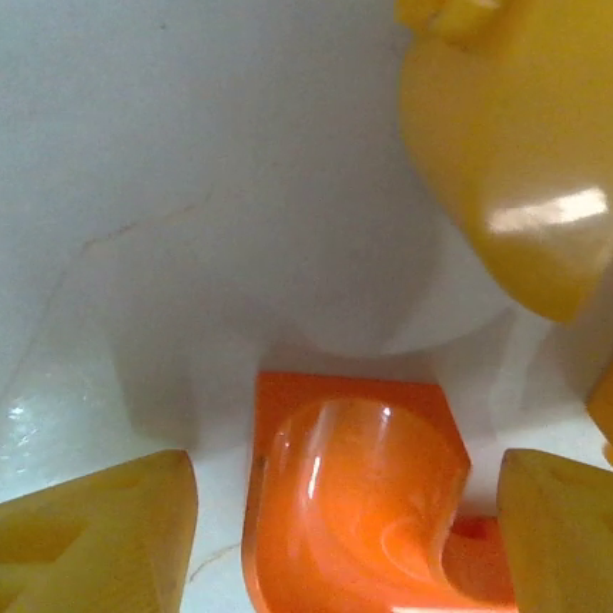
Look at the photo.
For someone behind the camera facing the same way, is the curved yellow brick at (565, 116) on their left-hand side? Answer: no
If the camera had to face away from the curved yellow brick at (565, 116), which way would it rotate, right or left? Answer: left
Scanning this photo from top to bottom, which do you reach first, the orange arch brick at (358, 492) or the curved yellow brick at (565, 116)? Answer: the curved yellow brick
